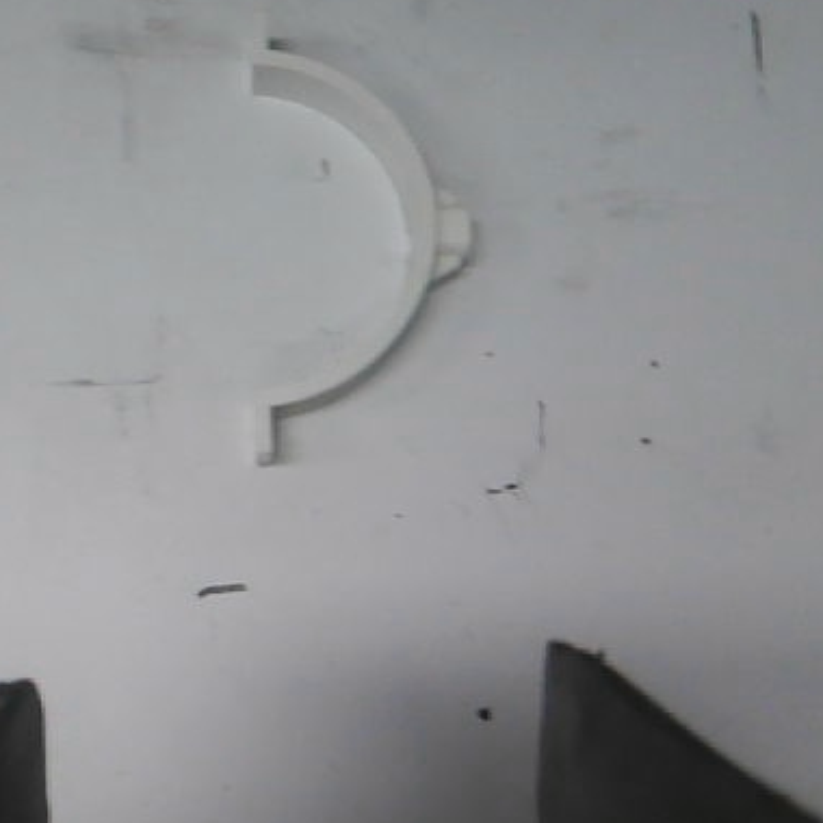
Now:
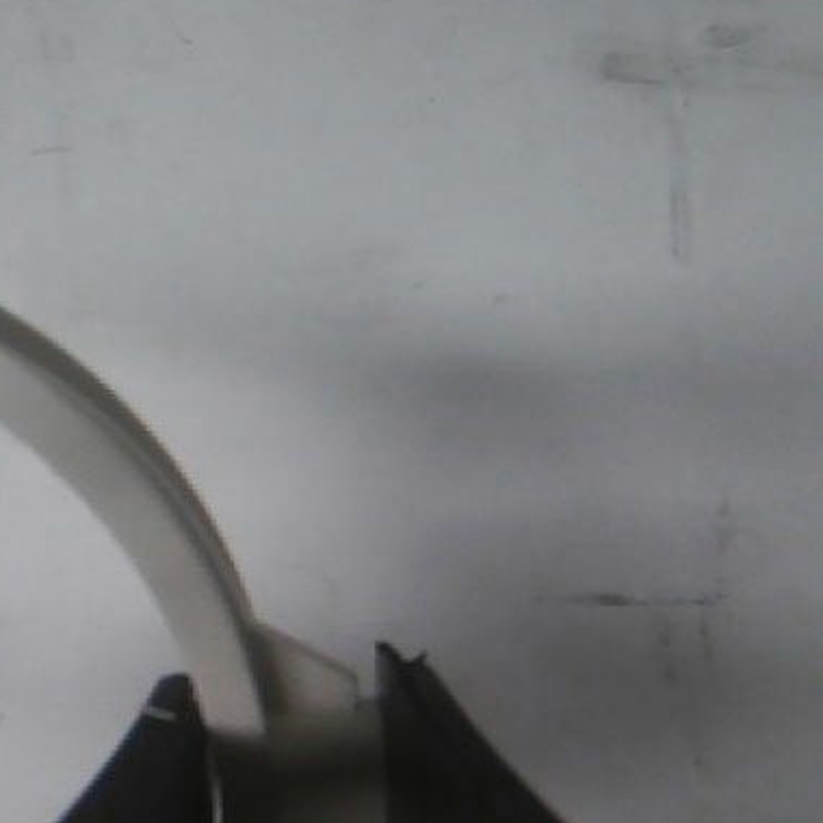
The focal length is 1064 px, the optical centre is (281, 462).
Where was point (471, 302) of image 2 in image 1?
out of view
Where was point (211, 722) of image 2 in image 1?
on the gripper
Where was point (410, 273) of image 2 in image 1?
out of view
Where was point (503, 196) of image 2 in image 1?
[9, 120]
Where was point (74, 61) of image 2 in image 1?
out of view
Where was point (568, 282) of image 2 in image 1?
[53, 174]
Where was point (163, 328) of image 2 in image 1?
out of view
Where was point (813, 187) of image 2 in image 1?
[211, 115]
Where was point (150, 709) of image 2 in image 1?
on the gripper
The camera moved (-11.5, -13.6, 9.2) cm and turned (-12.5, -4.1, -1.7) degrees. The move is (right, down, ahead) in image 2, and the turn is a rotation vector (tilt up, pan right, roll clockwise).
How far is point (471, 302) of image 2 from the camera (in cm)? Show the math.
In image 1: out of view, so can't triangulate
Depth by eye ~ 24.9 cm
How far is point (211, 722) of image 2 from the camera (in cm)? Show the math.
In image 1: it moves with the camera, so can't triangulate
Depth by eye ~ 10.3 cm
